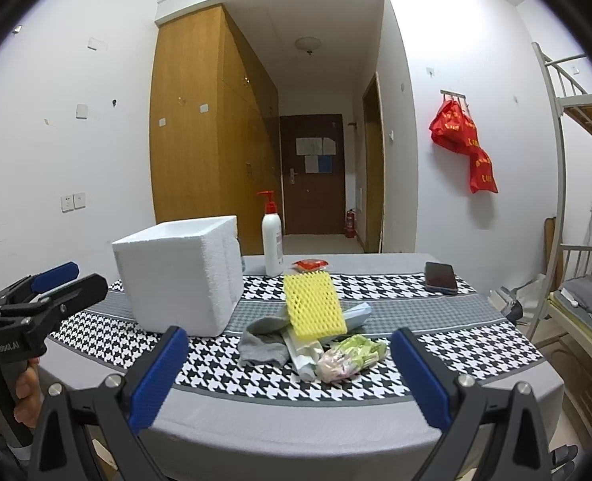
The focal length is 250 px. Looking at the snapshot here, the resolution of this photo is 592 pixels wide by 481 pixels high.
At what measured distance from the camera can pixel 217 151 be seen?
150.6 centimetres

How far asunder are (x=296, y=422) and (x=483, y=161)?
1.659 meters

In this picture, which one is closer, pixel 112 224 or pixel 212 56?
pixel 112 224

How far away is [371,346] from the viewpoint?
10.64 inches

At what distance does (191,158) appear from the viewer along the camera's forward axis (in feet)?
5.024

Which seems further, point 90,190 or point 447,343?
point 90,190

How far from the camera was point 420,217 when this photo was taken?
54.01 inches

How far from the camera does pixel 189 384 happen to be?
241 mm

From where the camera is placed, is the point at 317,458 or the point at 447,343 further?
the point at 447,343

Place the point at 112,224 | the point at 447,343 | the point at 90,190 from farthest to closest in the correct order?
1. the point at 112,224
2. the point at 90,190
3. the point at 447,343

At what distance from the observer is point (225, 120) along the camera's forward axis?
5.190ft

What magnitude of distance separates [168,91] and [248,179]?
111.4 centimetres

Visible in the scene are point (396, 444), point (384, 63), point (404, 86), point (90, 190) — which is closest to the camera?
point (396, 444)

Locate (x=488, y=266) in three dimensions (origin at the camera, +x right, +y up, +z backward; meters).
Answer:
(1.426, -0.156, -1.375)

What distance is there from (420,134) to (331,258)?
1120 millimetres

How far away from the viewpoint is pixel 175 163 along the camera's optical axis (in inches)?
61.01

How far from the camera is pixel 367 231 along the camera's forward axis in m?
3.002

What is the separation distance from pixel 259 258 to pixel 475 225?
147.0 centimetres

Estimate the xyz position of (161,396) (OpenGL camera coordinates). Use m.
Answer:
(-0.052, -0.059, -0.069)

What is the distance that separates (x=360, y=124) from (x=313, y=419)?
11.189ft

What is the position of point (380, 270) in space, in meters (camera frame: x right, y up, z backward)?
(0.212, -0.073, -0.580)

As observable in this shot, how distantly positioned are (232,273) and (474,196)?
1600 mm

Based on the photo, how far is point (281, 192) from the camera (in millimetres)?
3988
